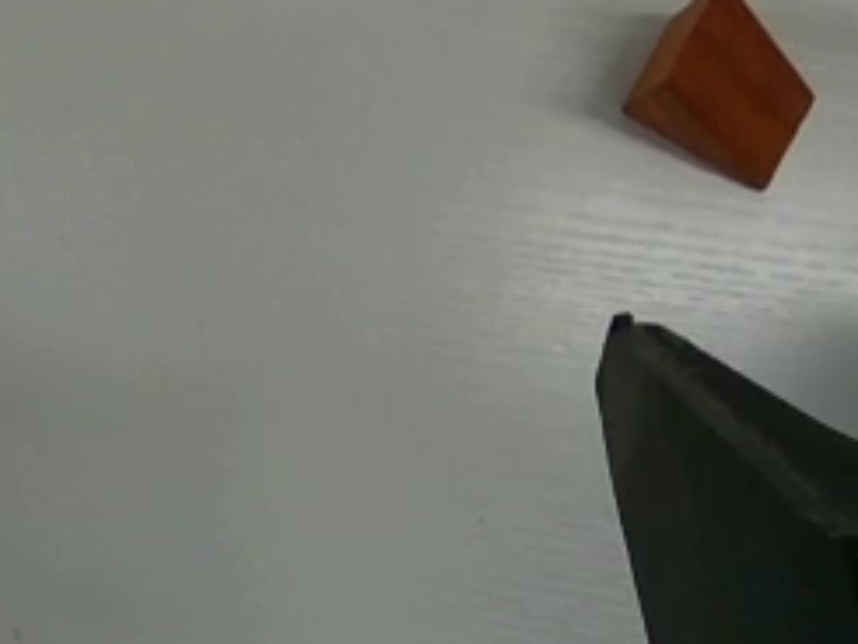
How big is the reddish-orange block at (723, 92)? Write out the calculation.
Actual span ~ 3.5 cm
Edge pixels: (690, 153), (761, 25)
Span in the image = sqrt((761 - 690)**2 + (153 - 25)**2) = 146 px
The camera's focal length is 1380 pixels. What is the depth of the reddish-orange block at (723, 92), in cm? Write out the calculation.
Distance = focal length * actual span / span in the image = 1380 * 3.5 / 146 = 33.1 cm
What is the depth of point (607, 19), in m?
0.35
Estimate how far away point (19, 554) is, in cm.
33.3
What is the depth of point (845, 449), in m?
0.10
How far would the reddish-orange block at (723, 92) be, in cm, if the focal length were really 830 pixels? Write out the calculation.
Distance = focal length * actual span / span in the image = 830 * 3.5 / 146 = 19.9 cm
